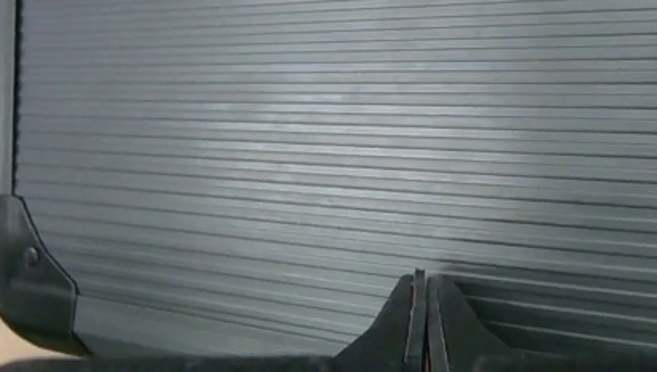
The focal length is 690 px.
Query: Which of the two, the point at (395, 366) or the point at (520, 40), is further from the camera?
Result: The point at (520, 40)
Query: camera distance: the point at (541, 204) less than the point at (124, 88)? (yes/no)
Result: Yes
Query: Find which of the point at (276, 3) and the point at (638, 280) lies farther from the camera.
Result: The point at (276, 3)
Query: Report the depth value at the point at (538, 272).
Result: 142 millimeters
